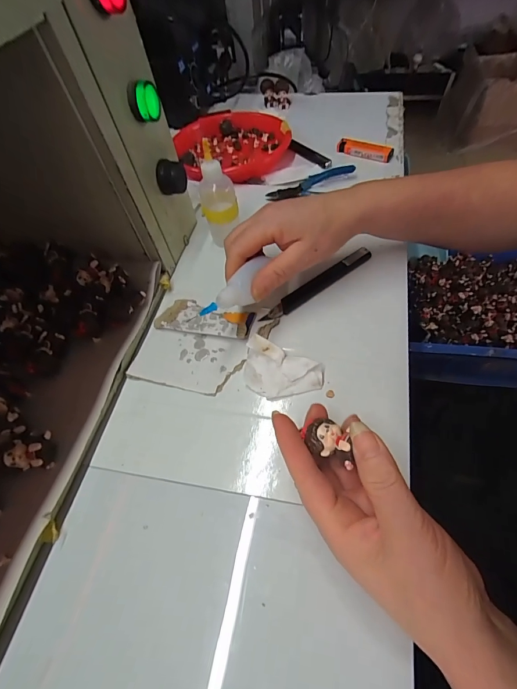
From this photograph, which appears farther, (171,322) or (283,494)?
(171,322)

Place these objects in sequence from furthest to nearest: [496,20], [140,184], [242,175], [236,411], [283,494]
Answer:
1. [496,20]
2. [242,175]
3. [140,184]
4. [236,411]
5. [283,494]

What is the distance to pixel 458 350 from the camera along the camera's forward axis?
0.619m

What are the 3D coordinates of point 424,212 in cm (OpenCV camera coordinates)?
(15.0, -11.6, 30.4)

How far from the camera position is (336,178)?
0.472m

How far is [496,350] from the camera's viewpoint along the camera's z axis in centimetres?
60.3

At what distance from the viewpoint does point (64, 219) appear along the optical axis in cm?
35.6

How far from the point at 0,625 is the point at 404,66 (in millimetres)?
2642

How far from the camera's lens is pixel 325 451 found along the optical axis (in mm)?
206

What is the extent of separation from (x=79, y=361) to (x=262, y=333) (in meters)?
0.171

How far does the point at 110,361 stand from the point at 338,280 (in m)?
0.240

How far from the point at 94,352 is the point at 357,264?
0.913 feet

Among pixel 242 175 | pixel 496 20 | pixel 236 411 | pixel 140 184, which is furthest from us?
pixel 496 20

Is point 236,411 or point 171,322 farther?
point 171,322

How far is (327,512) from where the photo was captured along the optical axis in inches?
7.43

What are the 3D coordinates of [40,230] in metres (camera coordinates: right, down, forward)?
(-0.218, -0.112, 0.369)

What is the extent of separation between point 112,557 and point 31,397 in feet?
0.845

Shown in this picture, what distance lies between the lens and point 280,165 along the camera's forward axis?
0.501m

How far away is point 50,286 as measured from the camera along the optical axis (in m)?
0.358

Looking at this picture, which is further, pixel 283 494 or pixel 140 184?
pixel 140 184

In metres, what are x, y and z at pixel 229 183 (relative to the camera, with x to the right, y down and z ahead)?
(-0.029, -0.167, 0.377)

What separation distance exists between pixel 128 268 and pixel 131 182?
0.291ft

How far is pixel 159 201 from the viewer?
360 millimetres
